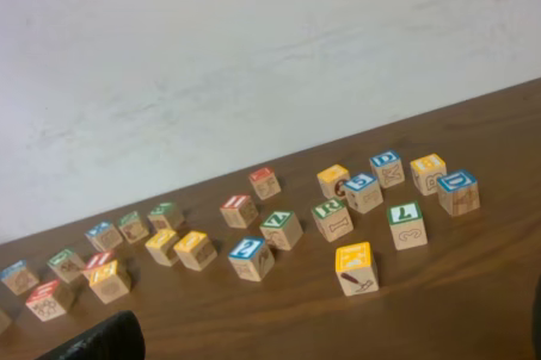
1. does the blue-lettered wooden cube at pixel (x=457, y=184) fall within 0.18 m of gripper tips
No.
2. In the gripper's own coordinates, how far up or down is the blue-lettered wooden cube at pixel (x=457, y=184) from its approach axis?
Down 0.070 m.
